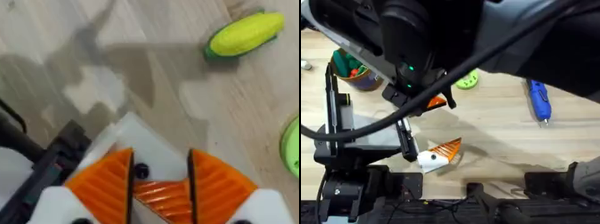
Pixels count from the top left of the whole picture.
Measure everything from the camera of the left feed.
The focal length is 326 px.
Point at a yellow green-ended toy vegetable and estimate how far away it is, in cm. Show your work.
Position in the image: (245, 34)
Opposite edges: (204, 56), (283, 14)
Size in the image = sqrt((283 - 204)^2 + (56 - 14)^2) = 89 px
Physical size: about 9.1 cm
Distance from the camera = focal length * physical size / size in the image = 326 * 9.1 / 89 = 33.3 cm
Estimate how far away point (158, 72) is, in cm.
36.5
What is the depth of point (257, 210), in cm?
13.2
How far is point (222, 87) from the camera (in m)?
0.37
